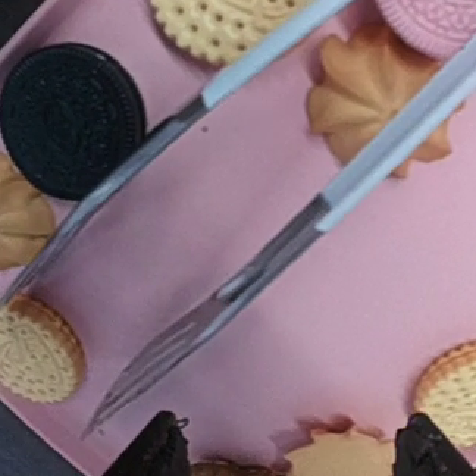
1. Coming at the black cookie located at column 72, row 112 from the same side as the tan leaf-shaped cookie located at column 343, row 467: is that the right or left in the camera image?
Right
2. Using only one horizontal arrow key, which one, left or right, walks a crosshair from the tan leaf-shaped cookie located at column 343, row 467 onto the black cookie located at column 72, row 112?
Left
